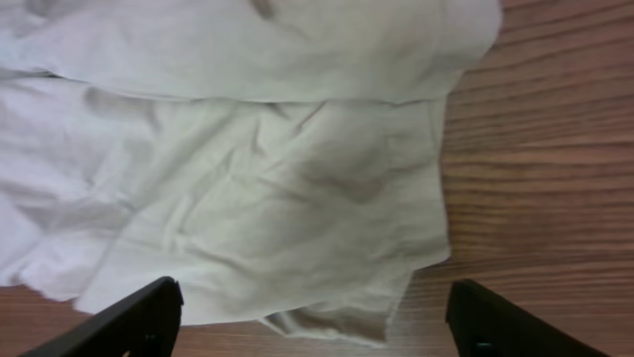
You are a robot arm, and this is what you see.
Query: checking depth order, point (377, 305) or point (548, 169) nearer the camera?
Result: Point (548, 169).
Query: distance camera point (63, 91)
A rough figure will do.
Result: 23 cm.
Query: Give me the range from the camera to point (217, 183). A rough figure will do.
Result: 23 cm.
